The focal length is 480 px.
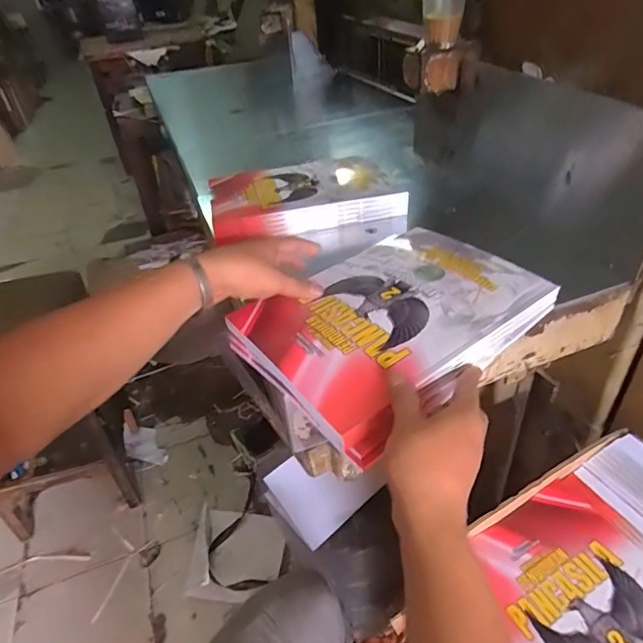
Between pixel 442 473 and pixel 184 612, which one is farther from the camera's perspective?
pixel 184 612

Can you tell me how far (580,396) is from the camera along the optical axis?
0.784 meters

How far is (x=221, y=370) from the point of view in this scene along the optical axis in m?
1.639

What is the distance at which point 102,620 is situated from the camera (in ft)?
3.487

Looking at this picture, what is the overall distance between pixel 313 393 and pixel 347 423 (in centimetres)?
4.1

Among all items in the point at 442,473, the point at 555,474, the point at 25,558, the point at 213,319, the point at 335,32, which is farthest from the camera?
the point at 213,319

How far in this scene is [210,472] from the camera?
4.358ft

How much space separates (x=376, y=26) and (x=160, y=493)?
4.277 feet

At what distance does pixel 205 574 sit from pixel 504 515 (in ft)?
2.560

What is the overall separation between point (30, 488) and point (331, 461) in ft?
2.857

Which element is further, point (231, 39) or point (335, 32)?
point (231, 39)

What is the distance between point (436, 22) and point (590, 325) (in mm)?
467

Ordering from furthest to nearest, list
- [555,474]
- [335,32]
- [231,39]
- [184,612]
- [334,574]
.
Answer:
[231,39], [335,32], [184,612], [334,574], [555,474]

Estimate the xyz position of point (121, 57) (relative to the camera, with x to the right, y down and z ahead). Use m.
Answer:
(-0.969, -1.279, 2.321)

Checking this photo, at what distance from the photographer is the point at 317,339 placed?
18.53 inches

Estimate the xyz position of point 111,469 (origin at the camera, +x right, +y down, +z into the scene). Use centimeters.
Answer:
(-49.9, 35.2, 113.8)

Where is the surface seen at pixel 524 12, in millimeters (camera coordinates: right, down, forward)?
(258, -393, 610)

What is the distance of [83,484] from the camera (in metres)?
1.287

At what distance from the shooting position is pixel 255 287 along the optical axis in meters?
0.498

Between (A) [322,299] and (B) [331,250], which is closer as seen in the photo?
(A) [322,299]

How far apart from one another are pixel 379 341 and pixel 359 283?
0.321ft

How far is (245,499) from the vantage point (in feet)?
4.150

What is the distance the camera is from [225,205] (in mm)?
723
